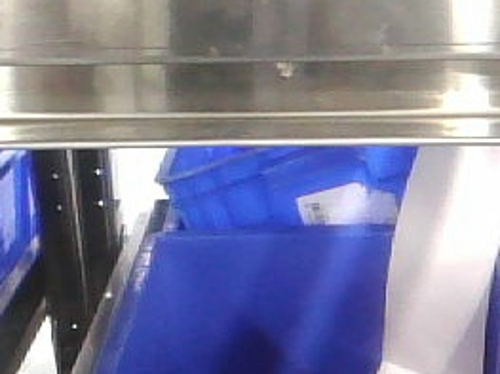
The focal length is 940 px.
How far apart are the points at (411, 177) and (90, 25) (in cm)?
65.8
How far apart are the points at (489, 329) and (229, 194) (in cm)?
29.0
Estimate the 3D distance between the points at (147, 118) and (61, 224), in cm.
97.2
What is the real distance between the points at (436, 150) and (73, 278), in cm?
62.4
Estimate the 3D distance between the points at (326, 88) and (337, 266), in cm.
59.8
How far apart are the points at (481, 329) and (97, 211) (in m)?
0.609
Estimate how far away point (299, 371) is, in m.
0.952
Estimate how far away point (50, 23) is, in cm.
31.3
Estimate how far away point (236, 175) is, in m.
0.959
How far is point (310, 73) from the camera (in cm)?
35.0
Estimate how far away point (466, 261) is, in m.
0.878
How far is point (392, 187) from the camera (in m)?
0.959
